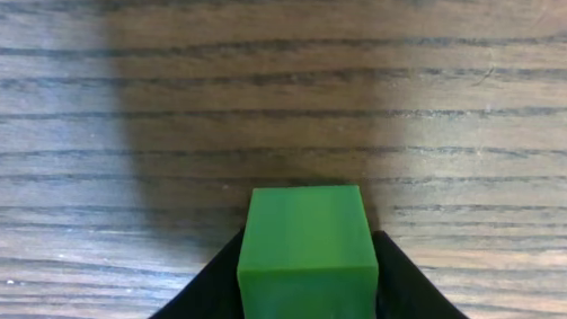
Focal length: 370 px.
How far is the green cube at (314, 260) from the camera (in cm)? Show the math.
Real size ≈ 2.6 cm
Endpoints: (239, 260), (375, 260)
Apparent size = 375 − 239 = 136 px
Distance = focal length × real size / apparent size = 370 × 2.6 / 136 = 7.1 cm
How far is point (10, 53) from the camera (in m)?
0.078
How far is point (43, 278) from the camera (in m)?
0.105
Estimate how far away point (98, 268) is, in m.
0.104
